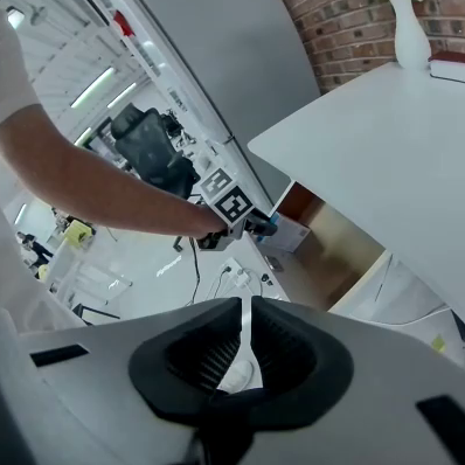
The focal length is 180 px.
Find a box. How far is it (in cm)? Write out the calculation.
Pixel: (290, 236)
Edge pixels: (277, 247), (291, 220)
Apparent size = sqrt((291 - 277)^2 + (247 - 220)^2) = 30 px
Actual size ≈ 8.5 cm
Distance = focal length * actual size / apparent size = 180 * 8.5 / 30 = 51.0 cm
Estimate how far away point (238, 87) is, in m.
0.65
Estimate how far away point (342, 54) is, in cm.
56.5
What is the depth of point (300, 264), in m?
0.47
